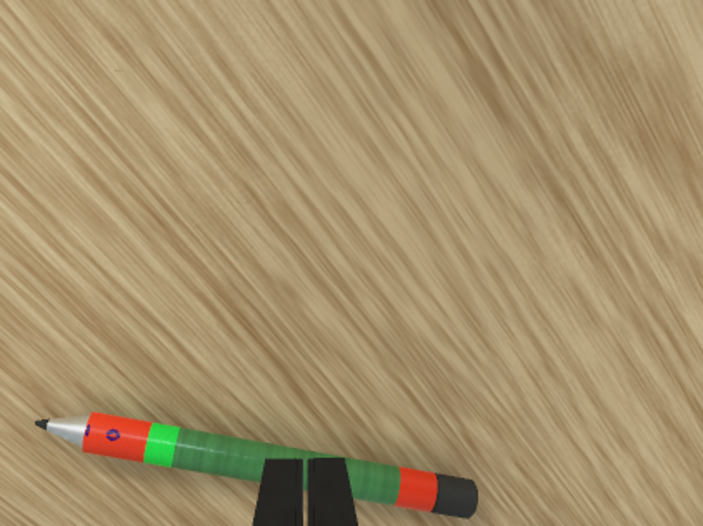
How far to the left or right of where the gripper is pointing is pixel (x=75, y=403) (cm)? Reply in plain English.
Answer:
The left-right offset of pixel (x=75, y=403) with respect to the end effector is 7.0 cm to the left.
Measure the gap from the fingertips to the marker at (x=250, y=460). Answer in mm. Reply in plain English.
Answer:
The distance from the fingertips to the marker at (x=250, y=460) is 94 mm.
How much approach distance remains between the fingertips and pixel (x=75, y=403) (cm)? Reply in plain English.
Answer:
Looking down the gripper's axis, the fingertips are behind pixel (x=75, y=403) by 8.5 cm.
